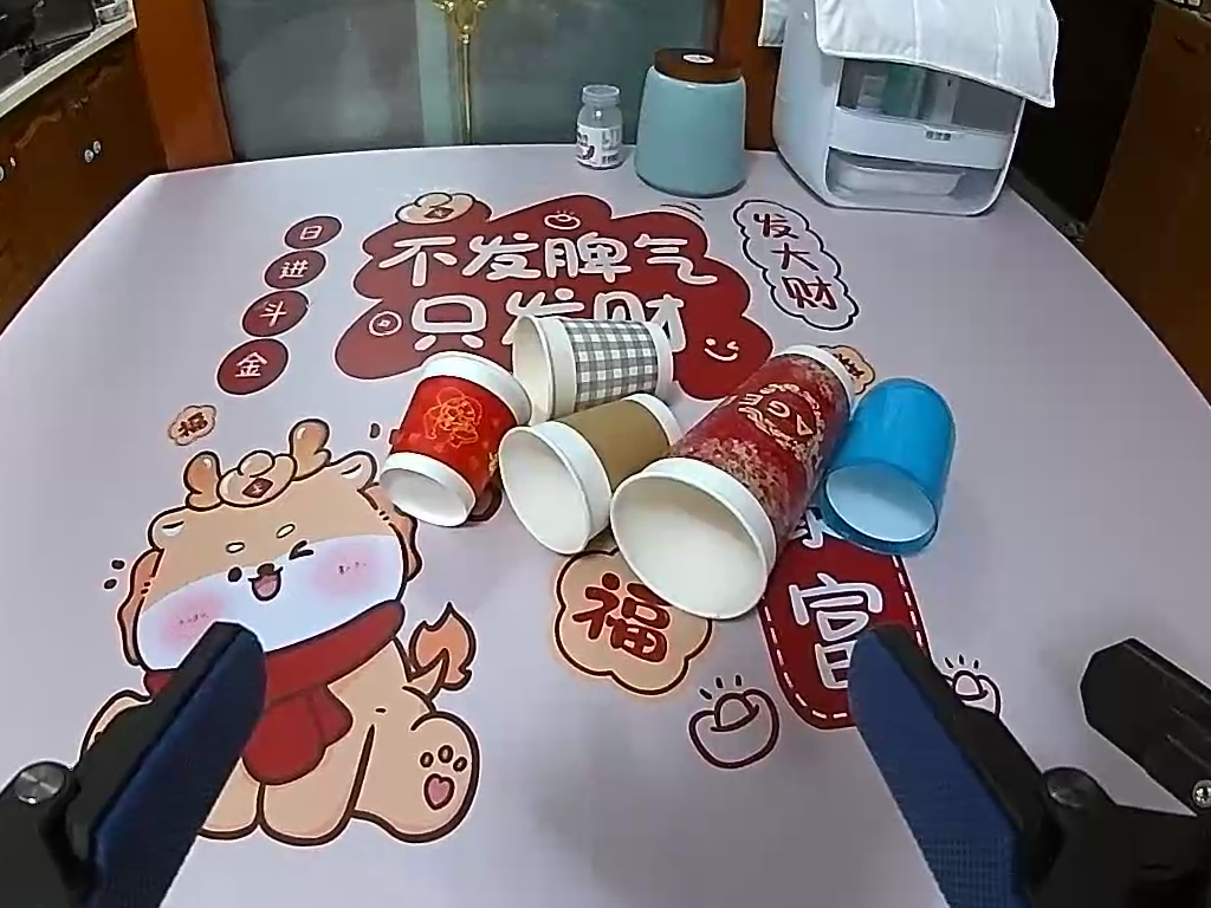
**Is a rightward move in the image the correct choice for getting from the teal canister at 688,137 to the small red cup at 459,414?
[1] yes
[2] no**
[2]

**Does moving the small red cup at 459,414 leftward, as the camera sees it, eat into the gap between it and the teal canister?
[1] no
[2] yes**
[1]

